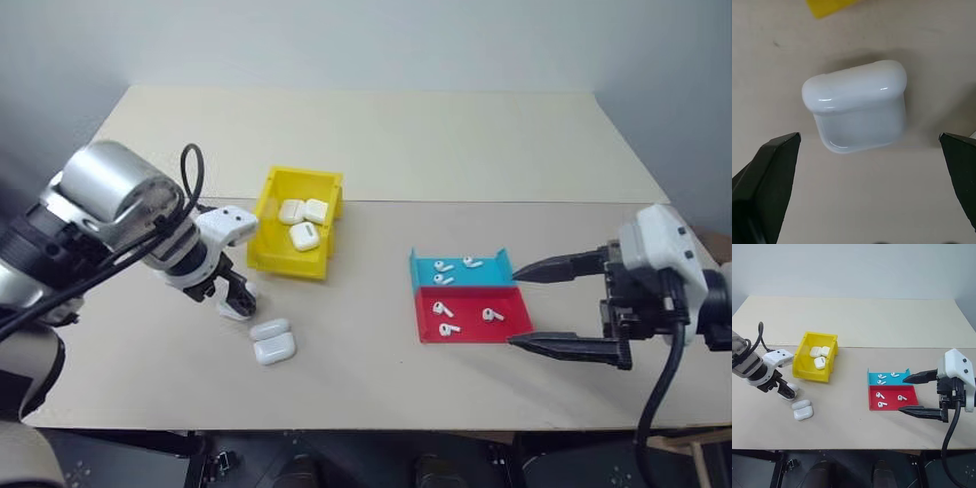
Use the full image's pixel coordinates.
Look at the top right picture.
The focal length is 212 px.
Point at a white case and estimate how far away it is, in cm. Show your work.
Pixel: (858, 110)
Endpoints: (815, 119), (903, 98)
Span in pixels = sqrt((903 - 815)^2 + (119 - 98)^2) = 90 px
Actual span: about 4.4 cm
Distance from the camera = focal length * actual span / span in pixels = 212 * 4.4 / 90 = 10.4 cm
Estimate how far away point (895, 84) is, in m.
0.088
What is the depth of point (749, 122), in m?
0.117
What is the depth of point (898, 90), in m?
0.089
